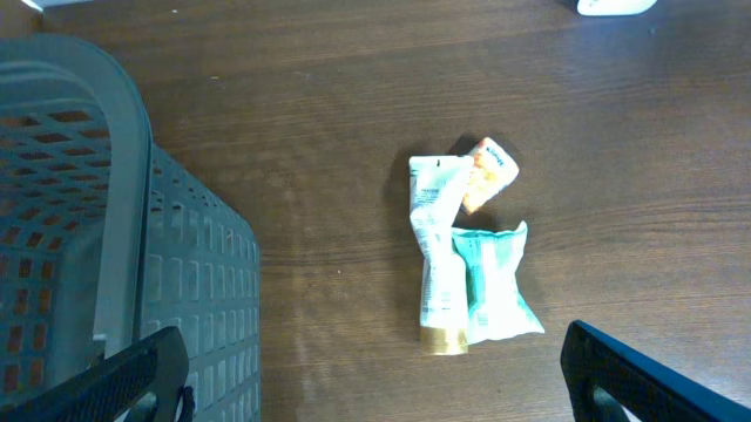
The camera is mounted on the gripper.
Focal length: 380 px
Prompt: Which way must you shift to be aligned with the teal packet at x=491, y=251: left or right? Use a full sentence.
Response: The side of the gripper that the teal packet is on is the right.

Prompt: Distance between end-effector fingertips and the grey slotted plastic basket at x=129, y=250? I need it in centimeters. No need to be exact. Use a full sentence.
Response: The Euclidean distance from the gripper fingertips to the grey slotted plastic basket is 13 cm.

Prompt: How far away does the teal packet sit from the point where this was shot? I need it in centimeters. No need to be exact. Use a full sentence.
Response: The z-distance from the camera to the teal packet is 38 cm.

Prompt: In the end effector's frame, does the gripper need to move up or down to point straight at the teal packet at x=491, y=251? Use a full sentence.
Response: To aim directly at the teal packet at x=491, y=251, the end effector must shift, in its own frame, down.

